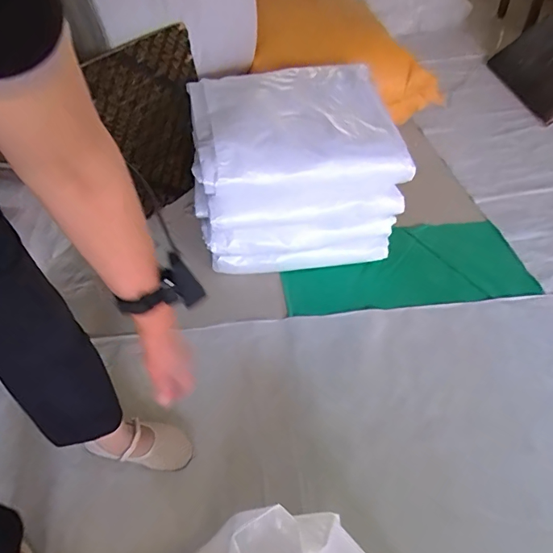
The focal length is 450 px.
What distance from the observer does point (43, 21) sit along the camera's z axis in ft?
0.92

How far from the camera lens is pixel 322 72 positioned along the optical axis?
4.758ft

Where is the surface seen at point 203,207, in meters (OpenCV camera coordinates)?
(-0.205, -0.194, 1.270)

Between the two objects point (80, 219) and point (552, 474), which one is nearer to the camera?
point (80, 219)

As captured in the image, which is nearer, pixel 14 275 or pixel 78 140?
pixel 78 140

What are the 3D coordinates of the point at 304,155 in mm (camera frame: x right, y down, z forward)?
(73, -317, 1181)

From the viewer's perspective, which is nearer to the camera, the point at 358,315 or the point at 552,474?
the point at 552,474

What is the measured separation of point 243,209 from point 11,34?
3.162 feet

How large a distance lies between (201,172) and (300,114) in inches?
13.99

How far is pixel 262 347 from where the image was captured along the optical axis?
4.096ft

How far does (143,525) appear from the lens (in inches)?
37.51

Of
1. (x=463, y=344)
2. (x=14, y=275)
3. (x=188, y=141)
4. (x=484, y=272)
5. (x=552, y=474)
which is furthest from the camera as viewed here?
(x=188, y=141)

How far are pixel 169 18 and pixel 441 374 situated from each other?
1394mm

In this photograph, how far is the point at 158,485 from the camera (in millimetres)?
993

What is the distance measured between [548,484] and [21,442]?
120.3cm

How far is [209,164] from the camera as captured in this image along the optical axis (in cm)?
120.9

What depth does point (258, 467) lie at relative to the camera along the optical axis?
3.278ft

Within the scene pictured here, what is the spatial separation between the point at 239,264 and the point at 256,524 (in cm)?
74.1

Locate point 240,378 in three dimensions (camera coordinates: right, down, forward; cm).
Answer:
(-9.2, 26.3, 116.4)

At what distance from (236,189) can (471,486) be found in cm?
90.8

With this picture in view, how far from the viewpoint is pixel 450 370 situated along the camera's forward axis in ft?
3.85

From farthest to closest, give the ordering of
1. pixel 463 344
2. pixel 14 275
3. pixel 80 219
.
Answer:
pixel 463 344, pixel 14 275, pixel 80 219

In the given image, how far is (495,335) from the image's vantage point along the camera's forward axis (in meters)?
1.24
